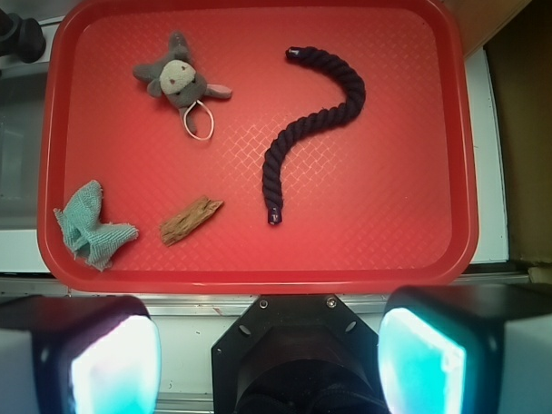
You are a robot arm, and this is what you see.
What's the straight distance from the blue cloth seen at column 91, row 226 over to the grey plush mouse seen at column 176, row 77?
15.7 cm
what is distance of the red tray seen at column 251, row 263 to the camera
28.0 cm
Range to the grey plush mouse seen at column 176, row 77?
26.4 cm
